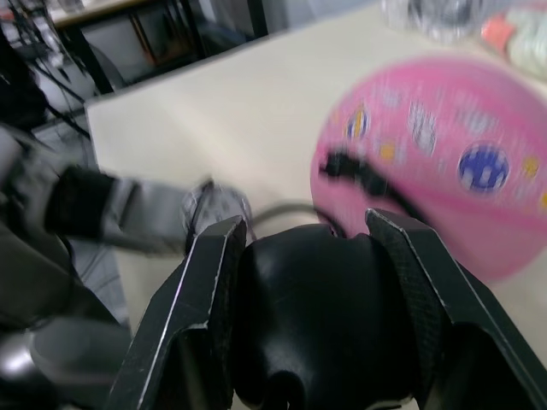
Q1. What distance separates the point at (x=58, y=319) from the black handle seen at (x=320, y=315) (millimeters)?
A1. ~423 millimeters

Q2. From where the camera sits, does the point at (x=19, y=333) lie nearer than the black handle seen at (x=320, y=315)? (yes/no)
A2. no

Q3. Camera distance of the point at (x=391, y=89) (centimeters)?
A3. ~21.8 centimeters

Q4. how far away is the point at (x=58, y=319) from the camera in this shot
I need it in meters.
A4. ~0.382 meters

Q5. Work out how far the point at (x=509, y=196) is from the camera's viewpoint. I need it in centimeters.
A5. ~18.8 centimeters

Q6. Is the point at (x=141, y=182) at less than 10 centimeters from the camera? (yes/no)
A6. no

